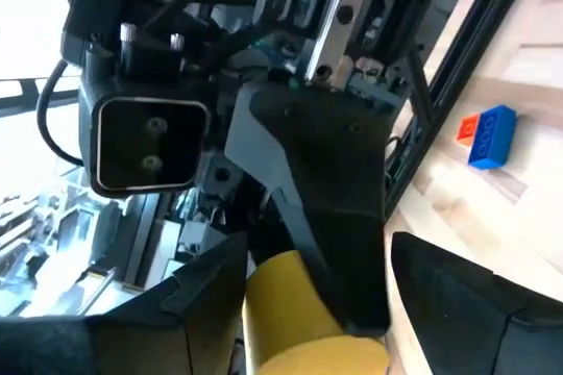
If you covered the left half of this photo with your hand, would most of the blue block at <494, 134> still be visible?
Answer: yes
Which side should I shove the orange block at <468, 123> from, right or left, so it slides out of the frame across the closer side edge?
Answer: left
